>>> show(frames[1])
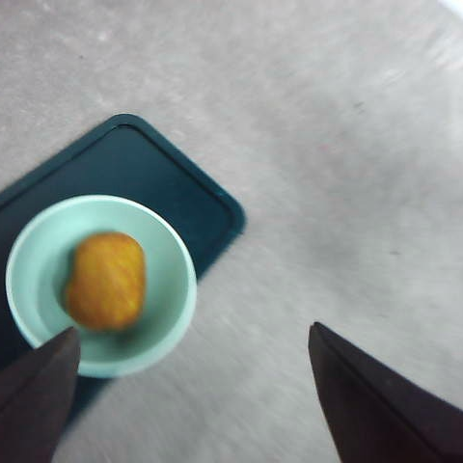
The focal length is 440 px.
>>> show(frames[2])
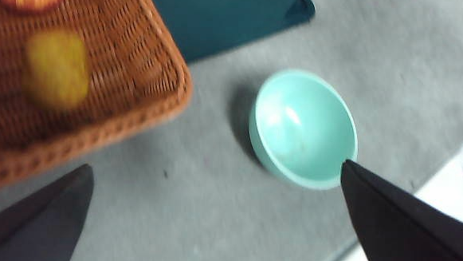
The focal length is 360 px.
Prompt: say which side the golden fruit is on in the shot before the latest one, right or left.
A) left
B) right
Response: A) left

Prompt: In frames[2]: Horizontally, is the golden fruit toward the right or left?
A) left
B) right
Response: A) left

